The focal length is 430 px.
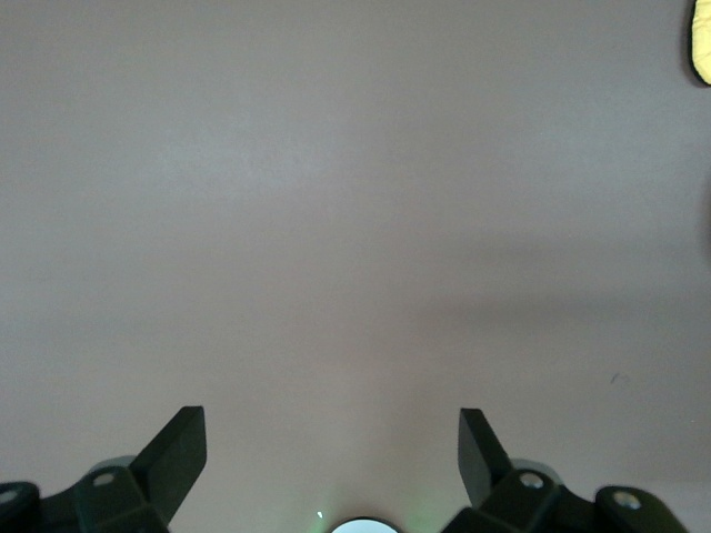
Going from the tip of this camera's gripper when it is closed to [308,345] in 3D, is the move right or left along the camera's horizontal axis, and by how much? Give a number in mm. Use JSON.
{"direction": "left", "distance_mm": 68}

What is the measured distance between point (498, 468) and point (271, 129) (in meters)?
0.582

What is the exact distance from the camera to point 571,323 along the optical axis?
0.636 metres

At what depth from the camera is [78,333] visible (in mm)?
689

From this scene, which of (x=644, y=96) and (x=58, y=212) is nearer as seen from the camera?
(x=644, y=96)

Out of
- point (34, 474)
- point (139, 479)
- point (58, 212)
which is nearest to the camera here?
point (139, 479)

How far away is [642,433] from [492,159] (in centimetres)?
48.3

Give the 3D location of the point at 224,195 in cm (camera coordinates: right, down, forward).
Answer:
(-19.8, -11.1, 63.4)

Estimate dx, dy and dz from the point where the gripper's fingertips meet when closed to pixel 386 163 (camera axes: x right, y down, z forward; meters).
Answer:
(0.049, -0.215, 0.446)

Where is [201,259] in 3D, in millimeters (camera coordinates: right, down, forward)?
(-239, -18, 654)

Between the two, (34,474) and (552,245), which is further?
(34,474)

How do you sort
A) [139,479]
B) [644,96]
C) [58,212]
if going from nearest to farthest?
[139,479]
[644,96]
[58,212]

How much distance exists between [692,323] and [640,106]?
32.3 cm

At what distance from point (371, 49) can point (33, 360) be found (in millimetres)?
722

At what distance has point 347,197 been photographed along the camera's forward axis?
0.622 m

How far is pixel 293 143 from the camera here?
61.4cm

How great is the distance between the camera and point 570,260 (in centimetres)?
62.0

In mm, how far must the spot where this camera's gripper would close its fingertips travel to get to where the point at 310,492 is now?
633

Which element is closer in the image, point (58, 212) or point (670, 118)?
point (670, 118)

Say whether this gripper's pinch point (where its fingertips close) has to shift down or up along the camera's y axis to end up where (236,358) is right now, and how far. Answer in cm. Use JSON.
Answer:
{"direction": "down", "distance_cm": 7.5}

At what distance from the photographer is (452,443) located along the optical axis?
0.683m

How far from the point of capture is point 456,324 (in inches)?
25.47

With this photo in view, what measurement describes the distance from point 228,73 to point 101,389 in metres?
0.540

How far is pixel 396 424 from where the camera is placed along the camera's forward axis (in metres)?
0.683

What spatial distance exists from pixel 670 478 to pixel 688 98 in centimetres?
56.6

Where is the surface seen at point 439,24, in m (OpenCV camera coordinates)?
(0.108, -0.332, 0.575)

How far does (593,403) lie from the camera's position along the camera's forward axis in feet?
2.153
